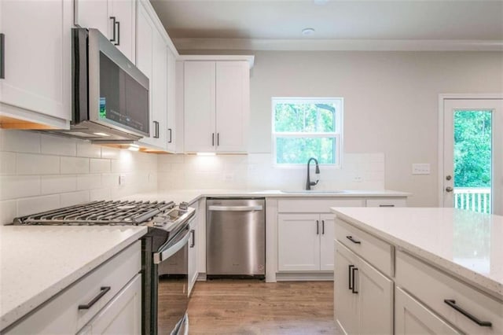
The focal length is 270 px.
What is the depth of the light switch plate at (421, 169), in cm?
340.0
